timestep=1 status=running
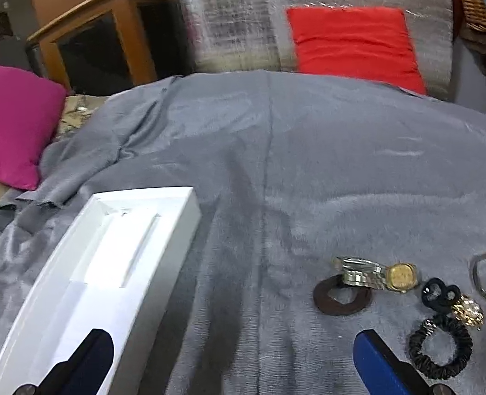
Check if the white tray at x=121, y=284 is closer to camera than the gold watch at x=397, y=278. no
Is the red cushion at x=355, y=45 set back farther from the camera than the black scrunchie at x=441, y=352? yes
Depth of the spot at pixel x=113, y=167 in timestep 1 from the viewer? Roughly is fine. Its depth is about 498 millimetres.
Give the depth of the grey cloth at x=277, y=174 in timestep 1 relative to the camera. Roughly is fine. Approximately 375 millimetres.
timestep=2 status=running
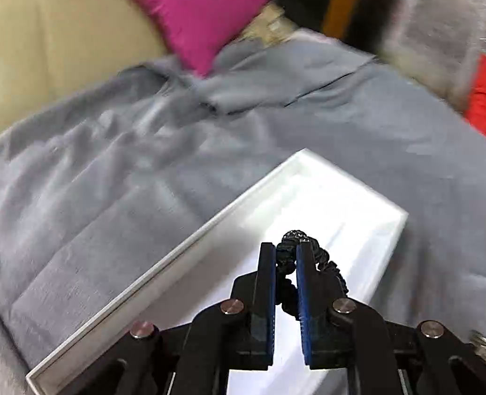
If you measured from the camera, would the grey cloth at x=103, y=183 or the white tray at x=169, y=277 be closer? Should be the white tray.
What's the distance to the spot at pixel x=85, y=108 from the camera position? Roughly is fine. Depth: 377 millimetres.
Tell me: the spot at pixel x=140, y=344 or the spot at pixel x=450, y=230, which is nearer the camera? It looks like the spot at pixel x=140, y=344 is nearer.
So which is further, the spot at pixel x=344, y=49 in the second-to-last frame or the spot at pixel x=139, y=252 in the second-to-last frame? Looks like the spot at pixel x=344, y=49 in the second-to-last frame.
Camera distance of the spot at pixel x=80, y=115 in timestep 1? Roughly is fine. Estimated at 601 millimetres.
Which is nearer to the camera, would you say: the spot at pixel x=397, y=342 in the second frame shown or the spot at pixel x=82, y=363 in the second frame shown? That's the spot at pixel x=397, y=342 in the second frame shown.
